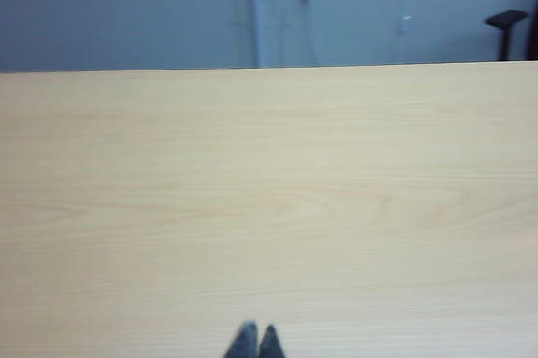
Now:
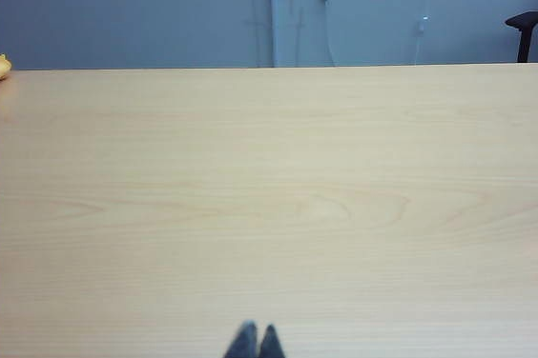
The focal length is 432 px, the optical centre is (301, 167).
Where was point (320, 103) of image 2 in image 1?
[304, 103]
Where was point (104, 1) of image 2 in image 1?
[83, 1]
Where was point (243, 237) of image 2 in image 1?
[229, 238]
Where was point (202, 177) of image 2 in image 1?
[187, 179]
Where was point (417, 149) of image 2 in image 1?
[399, 148]
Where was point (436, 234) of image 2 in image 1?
[419, 232]
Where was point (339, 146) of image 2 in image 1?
[323, 146]
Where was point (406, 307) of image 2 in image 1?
[391, 303]
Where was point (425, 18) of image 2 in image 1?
[407, 18]
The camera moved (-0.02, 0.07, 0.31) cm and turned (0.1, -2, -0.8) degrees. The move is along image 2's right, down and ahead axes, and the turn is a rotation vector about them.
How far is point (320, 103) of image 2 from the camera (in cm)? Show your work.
Same point in image 1: (304, 103)
Lens distortion: small
Without the rotation = (304, 103) rotated by (-0.1, 2, 0.8) degrees = (320, 104)
Shift in y = 104 - 103 = 1 px, too small to triangulate
Depth by eye ≈ 58.0 cm
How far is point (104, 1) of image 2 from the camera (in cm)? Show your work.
Same point in image 1: (83, 1)
Lens distortion: small
Without the rotation = (83, 1) rotated by (-0.1, 2, 0.8) degrees = (104, 2)
Shift in y = 2 - 1 = 1 px, too small to triangulate
Depth by eye ≈ 173.7 cm
